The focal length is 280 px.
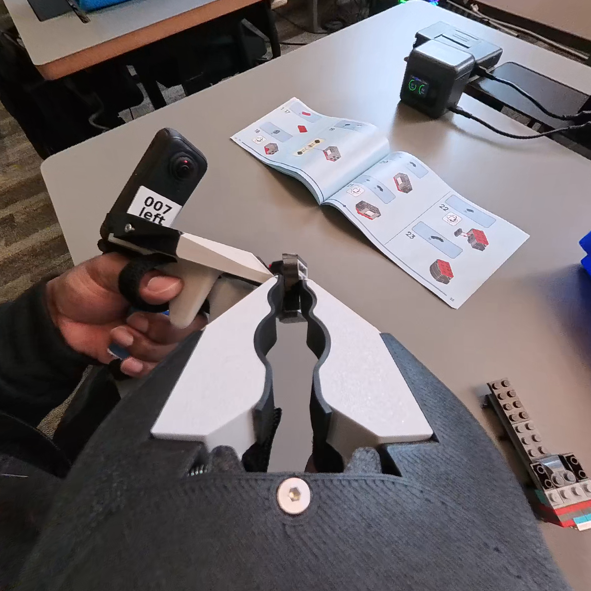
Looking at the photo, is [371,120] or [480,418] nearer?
[480,418]

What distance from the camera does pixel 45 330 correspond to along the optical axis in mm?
212

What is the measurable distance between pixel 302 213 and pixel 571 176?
319mm

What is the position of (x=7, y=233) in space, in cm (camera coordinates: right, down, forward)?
(-154.7, -33.2, 150.5)

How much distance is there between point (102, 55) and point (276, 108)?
2.055 feet

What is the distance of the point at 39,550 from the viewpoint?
0.147 feet

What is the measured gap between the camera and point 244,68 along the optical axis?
1.116 metres

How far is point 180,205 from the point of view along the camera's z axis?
0.259 metres

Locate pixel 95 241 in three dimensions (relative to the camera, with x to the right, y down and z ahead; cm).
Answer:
(-24.6, -6.7, 34.4)

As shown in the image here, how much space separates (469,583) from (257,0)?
1186 mm

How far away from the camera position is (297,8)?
7.939 ft

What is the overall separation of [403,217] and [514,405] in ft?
0.686

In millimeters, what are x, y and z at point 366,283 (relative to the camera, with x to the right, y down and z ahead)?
(74, -13, 289)

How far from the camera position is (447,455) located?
6.0 centimetres

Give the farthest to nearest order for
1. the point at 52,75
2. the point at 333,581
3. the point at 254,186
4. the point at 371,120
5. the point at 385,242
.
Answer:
the point at 52,75 → the point at 371,120 → the point at 254,186 → the point at 385,242 → the point at 333,581

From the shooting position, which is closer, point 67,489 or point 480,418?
point 67,489

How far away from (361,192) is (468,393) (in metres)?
0.233

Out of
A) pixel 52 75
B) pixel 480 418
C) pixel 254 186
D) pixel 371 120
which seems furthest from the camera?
pixel 52 75

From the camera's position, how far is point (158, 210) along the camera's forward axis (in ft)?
0.819

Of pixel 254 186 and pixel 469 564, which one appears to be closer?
pixel 469 564

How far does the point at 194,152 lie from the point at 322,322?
8.47 inches

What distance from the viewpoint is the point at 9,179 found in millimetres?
1726

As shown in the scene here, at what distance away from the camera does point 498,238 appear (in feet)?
0.981
